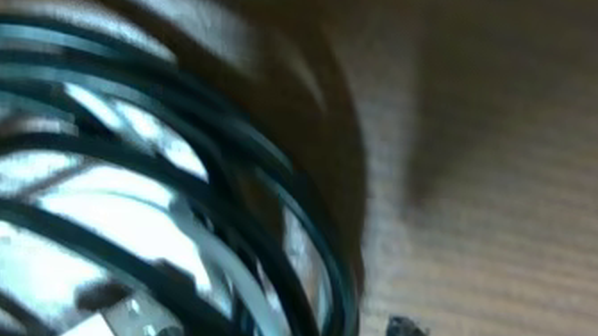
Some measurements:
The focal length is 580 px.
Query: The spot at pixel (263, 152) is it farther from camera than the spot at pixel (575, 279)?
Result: No.
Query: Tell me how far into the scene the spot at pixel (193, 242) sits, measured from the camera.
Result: ~4.0 inches.
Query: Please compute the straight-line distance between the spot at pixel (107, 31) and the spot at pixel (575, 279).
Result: ~4.1 inches.
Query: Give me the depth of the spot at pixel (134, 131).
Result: ~3.9 inches.
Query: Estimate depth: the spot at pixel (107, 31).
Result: ~3.9 inches.
